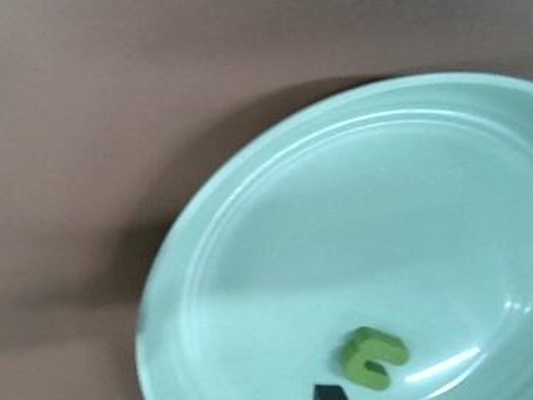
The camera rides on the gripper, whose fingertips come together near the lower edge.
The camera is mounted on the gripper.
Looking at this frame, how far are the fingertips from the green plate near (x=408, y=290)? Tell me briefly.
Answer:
approx 12.0 cm
